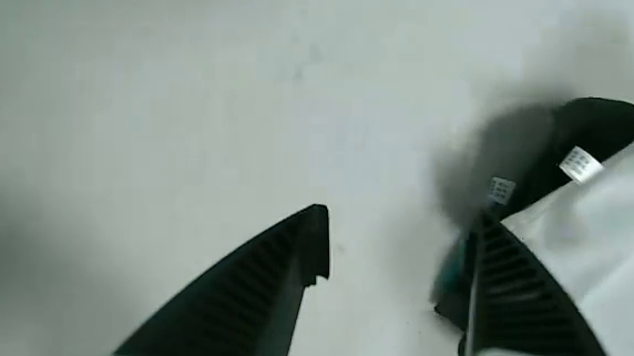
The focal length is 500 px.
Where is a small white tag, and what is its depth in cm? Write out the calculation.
Pixel: (580, 164)
Edge pixels: (567, 155), (591, 176)
Apparent span = sqrt((591 - 567)**2 + (176 - 155)**2) = 32 px
Actual span ~ 1.5 cm
Depth = focal length * actual span / apparent span = 500 * 1.5 / 32 = 23.4 cm
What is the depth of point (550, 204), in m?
0.239
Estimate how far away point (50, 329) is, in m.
0.247
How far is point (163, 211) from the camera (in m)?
0.258
